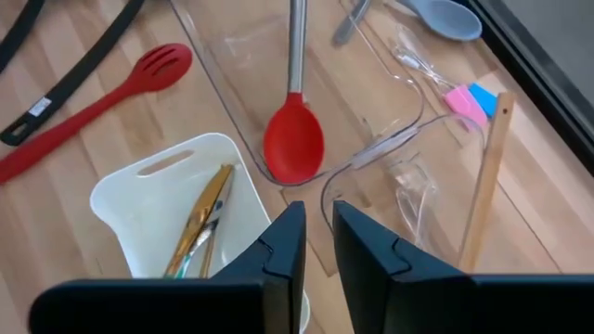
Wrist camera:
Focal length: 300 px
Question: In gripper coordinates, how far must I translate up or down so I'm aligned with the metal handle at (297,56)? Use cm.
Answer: up 5.0 centimeters

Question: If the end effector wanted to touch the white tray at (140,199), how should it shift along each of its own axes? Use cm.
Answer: left 17.6 centimeters, down 9.1 centimeters and forward 19.1 centimeters

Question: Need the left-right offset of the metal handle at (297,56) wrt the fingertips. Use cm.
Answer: left 0.9 centimeters

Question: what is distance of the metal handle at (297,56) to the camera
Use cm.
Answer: 34.8 centimeters

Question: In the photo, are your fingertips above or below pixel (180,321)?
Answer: above

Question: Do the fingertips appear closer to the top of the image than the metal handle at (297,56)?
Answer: no

